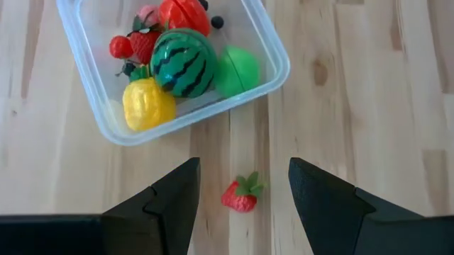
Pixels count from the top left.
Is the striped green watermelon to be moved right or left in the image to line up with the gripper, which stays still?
right

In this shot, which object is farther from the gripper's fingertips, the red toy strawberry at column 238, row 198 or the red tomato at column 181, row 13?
red tomato

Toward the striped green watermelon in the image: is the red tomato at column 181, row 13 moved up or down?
down

